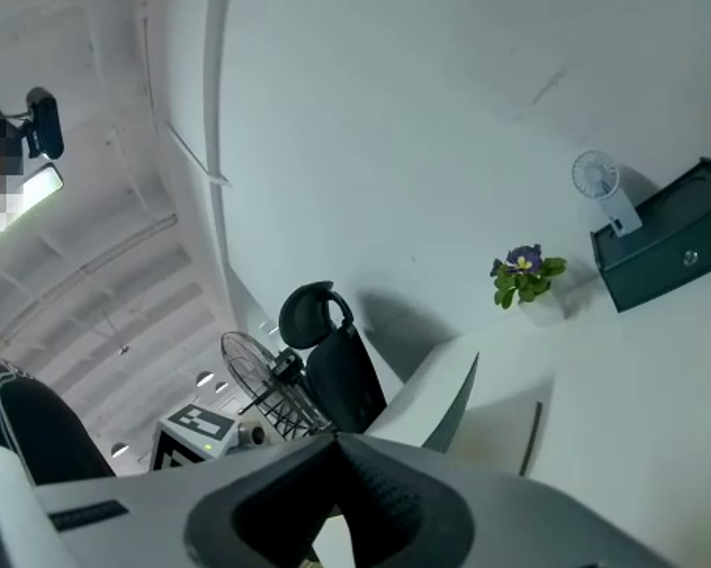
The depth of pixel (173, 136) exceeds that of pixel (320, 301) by 0.50 m.
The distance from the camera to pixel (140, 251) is 2.41 m.
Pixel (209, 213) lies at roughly 1.41 m from the camera.
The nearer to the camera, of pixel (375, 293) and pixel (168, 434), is pixel (168, 434).
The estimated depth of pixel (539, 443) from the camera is 0.18 m.
